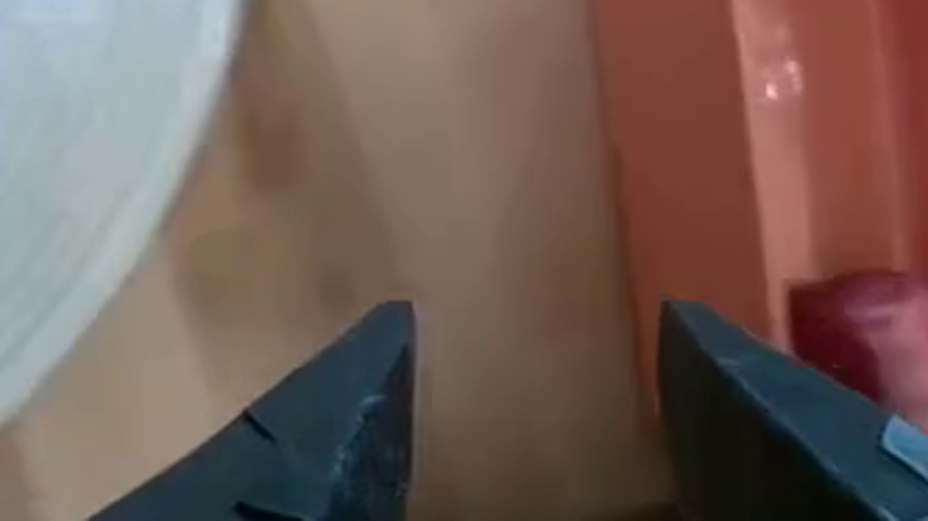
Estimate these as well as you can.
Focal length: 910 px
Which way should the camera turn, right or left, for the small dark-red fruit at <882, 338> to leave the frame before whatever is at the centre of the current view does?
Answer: left
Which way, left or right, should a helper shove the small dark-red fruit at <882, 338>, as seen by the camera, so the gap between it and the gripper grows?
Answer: right
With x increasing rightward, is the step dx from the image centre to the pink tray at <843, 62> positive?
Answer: yes
